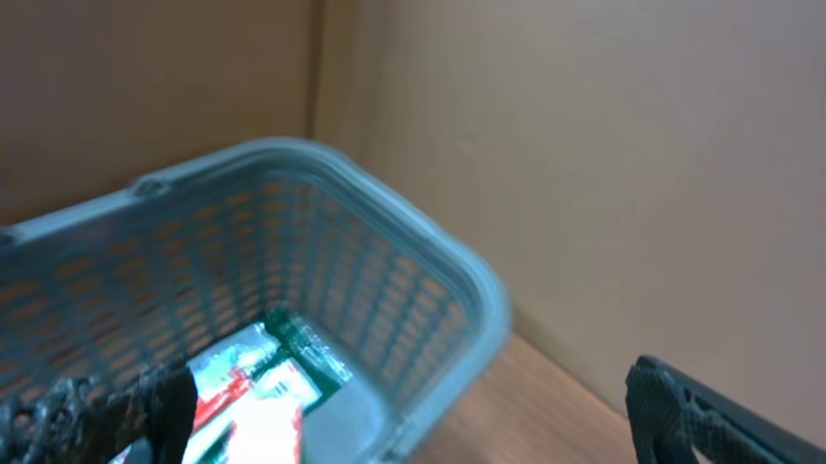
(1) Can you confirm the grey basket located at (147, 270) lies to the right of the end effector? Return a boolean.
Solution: false
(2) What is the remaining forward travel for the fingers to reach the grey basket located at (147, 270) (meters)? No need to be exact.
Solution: around 0.25 metres
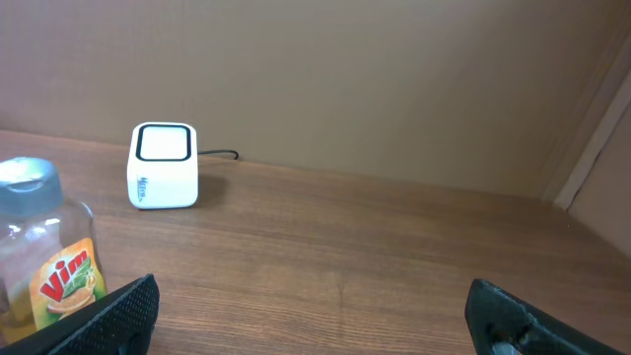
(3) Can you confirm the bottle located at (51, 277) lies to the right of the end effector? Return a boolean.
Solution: false
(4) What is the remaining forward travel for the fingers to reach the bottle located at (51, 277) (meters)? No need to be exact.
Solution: around 0.08 metres
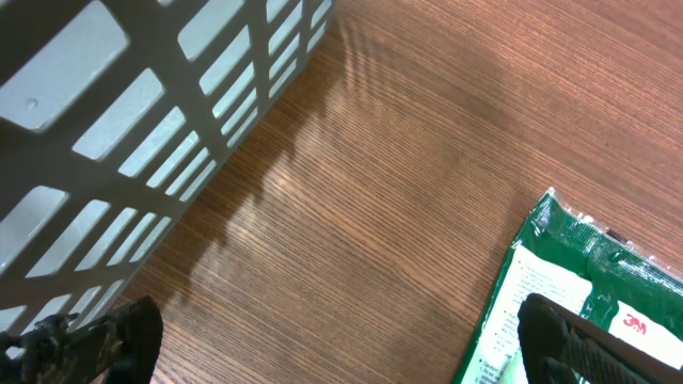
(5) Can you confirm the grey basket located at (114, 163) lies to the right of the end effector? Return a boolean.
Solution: false
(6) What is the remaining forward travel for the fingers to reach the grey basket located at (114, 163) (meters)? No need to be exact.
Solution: around 0.02 metres
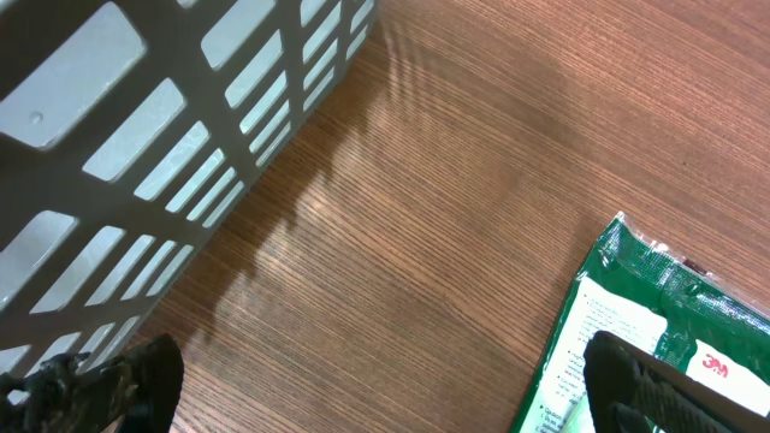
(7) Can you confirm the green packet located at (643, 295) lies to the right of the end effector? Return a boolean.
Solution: true
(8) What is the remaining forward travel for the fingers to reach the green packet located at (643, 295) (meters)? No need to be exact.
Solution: around 0.12 metres
